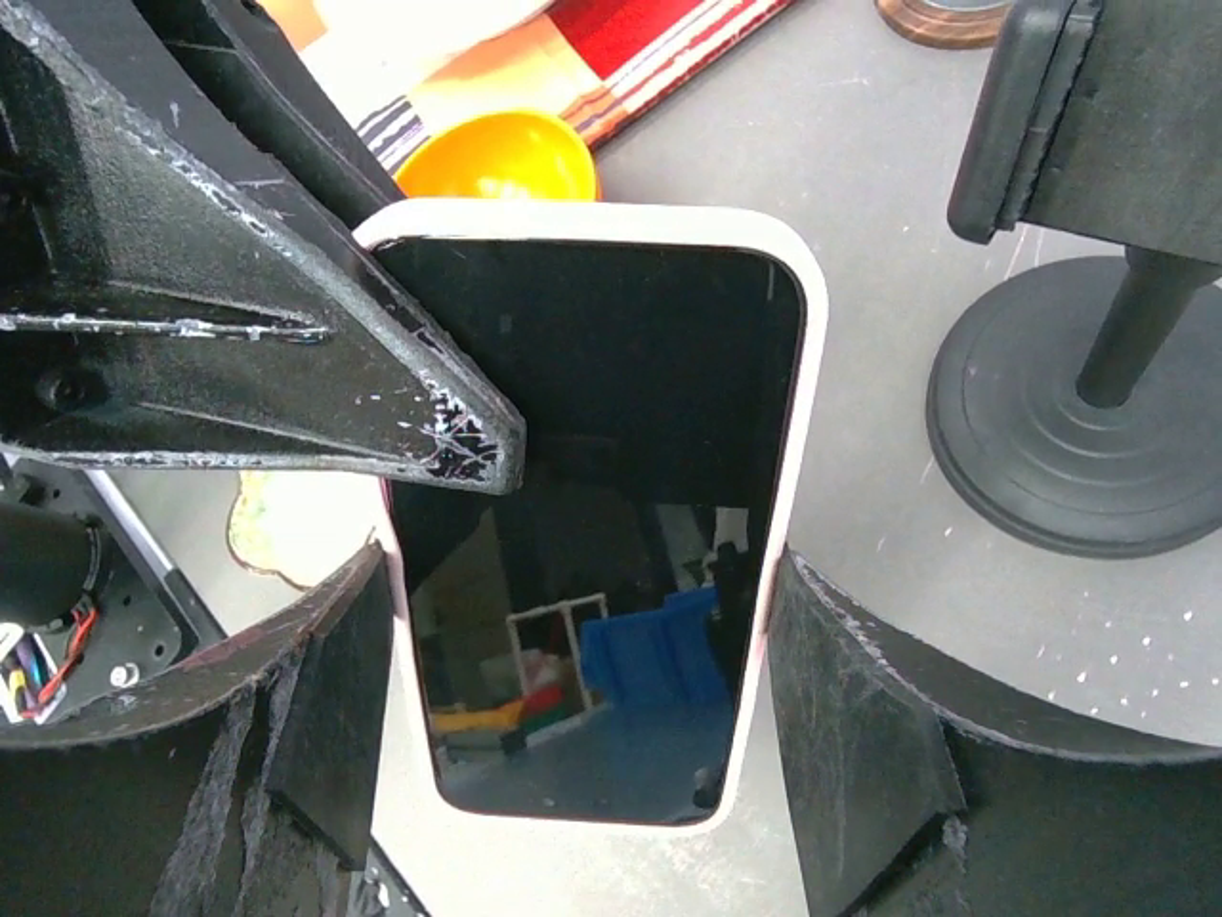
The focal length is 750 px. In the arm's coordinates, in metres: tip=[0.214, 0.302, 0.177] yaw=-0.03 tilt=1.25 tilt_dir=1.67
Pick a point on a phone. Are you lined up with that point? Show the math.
Phone: pixel (587, 610)
Where the gripper would land, going straight down: (592, 566)
Gap right in the image ~ 0.000 m
Gap up in the image ~ -0.009 m
Image right, in the arm's axes = (cos(yaw), sin(yaw)) = (cos(-0.03), sin(-0.03)) = (1.000, -0.030)
Image up, in the arm's axes = (-sin(yaw), cos(yaw)) = (0.030, 1.000)
Move = gap right * image right + gap up * image up = 0.000 * (1.000, -0.030) + (-0.009) * (0.030, 1.000) = (0.000, -0.009) m
Target = tip + move = (0.214, 0.302) + (0.000, -0.009) = (0.214, 0.293) m
Length of the move = sqrt(0.000**2 + (-0.009)**2) = 0.009 m
Lined up (within 0.02 m)? 0.009 < 0.02, so yes
